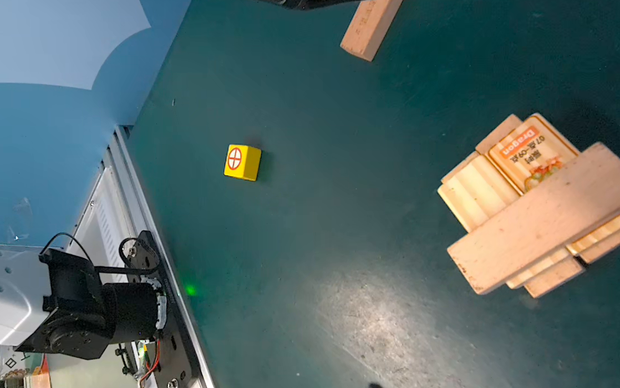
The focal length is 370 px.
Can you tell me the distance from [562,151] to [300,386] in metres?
0.228

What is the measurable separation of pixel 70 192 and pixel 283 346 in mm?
527

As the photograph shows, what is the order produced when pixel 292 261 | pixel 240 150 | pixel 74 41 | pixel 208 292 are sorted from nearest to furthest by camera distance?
pixel 292 261, pixel 240 150, pixel 208 292, pixel 74 41

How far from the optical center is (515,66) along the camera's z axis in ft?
0.768

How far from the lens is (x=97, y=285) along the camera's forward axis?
36.0cm

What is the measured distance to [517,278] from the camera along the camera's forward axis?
0.191 meters

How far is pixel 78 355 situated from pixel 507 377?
35.9 cm

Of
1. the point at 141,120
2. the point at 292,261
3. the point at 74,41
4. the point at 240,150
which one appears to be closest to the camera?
the point at 292,261

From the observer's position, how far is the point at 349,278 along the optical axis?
28.2cm

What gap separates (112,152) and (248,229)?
0.374 m

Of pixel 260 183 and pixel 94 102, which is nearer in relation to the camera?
pixel 260 183

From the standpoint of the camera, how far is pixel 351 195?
291 mm

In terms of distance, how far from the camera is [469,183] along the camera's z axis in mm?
210

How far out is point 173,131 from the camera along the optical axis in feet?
1.556

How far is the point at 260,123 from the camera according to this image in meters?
0.369

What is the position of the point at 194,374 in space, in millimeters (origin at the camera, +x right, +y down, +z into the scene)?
(-121, 175, 371)

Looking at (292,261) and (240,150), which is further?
(240,150)

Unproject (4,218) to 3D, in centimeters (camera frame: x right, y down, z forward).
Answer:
(-53.4, 4.0, 58.5)

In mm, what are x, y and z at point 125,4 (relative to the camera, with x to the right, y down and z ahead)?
(-253, -241, 482)

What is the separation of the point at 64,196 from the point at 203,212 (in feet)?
1.267

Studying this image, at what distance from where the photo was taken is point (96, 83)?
52.9cm

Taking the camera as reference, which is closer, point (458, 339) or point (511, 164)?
point (511, 164)

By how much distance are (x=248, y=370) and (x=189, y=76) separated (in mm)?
337
